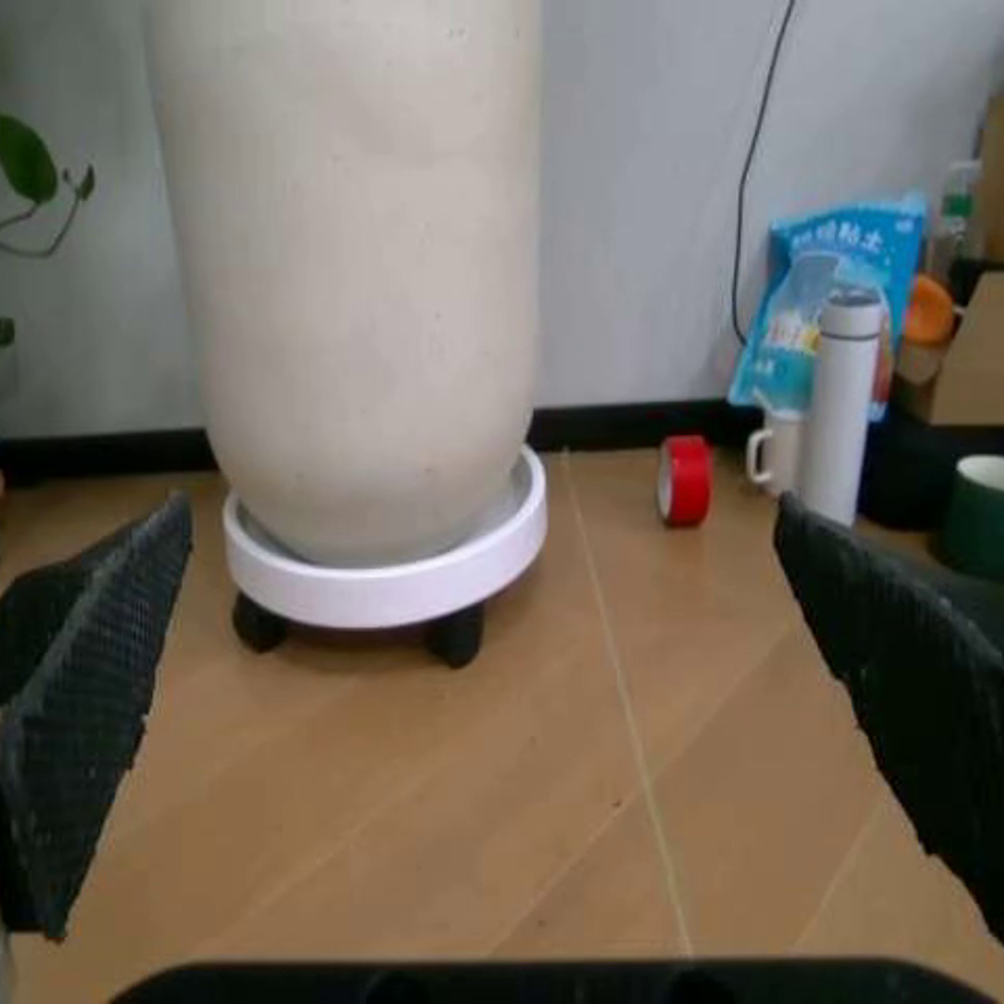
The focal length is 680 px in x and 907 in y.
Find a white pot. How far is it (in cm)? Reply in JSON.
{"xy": [354, 272], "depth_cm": 57.6}
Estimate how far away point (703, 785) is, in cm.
57.1
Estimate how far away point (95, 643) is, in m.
0.086
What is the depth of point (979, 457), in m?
0.800
